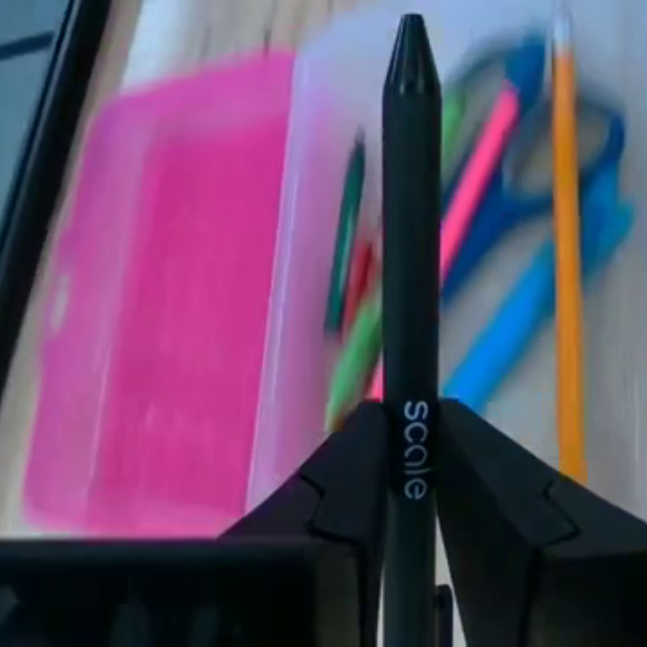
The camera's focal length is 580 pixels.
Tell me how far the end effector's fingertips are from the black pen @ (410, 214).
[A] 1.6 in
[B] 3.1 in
A
